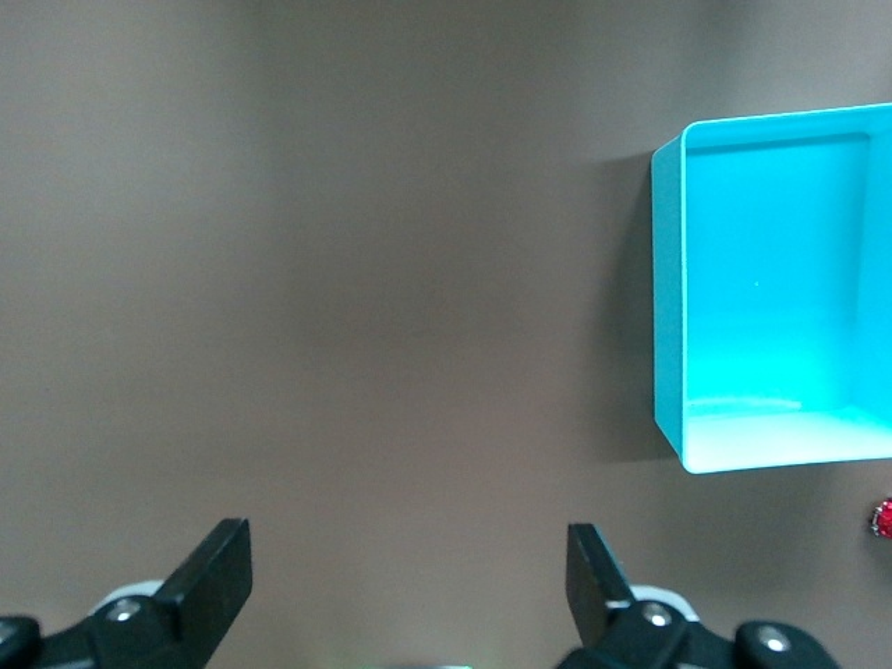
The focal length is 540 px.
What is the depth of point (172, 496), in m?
0.633
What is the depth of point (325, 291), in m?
0.579
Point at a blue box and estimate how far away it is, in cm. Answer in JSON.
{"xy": [772, 205], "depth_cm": 55.8}
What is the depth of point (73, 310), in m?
0.585
